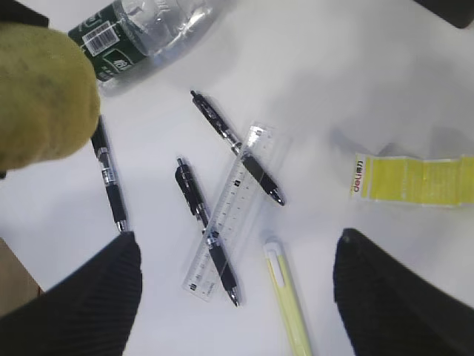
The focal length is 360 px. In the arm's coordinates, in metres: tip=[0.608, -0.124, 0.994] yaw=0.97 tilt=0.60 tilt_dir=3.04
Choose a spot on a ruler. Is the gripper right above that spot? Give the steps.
Ruler: pixel (241, 189)
Going straight down, the gripper lands at: (304, 211)
Offset right in the image ≈ -0.057 m
Offset up in the image ≈ 0.020 m
Image right, in the arm's axes = (cos(yaw), sin(yaw)) = (cos(0.97), sin(0.97)) = (0.565, 0.825)
Image up, in the arm's axes = (-sin(yaw), cos(yaw)) = (-0.825, 0.565)
Move = offset right × image right + offset up × image up = -0.057 × (0.565, 0.825) + 0.020 × (-0.825, 0.565) = (-0.049, -0.036) m
Target = tip + move = (0.608, -0.124) + (-0.049, -0.036) = (0.559, -0.160) m
Distance to move = √((-0.049)² + (-0.036)²) = 0.061 m
Lined up (within 0.02 m)? 0.061 ≥ 0.02, so no
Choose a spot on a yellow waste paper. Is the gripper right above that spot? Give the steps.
Yellow waste paper: pixel (405, 179)
Going straight down, the gripper lands at: (304, 211)
Offset right in the image ≈ 0.080 m
Offset up in the image ≈ 0.026 m
Image right, in the arm's axes = (cos(yaw), sin(yaw)) = (cos(0.97), sin(0.97)) = (0.565, 0.825)
Image up, in the arm's axes = (-sin(yaw), cos(yaw)) = (-0.825, 0.565)
Move = offset right × image right + offset up × image up = 0.080 × (0.565, 0.825) + 0.026 × (-0.825, 0.565) = (0.024, 0.081) m
Target = tip + move = (0.608, -0.124) + (0.024, 0.081) = (0.632, -0.043) m
Distance to move = √(0.024² + 0.081²) = 0.084 m
Lined up (within 0.02 m)? 0.084 ≥ 0.02, so no
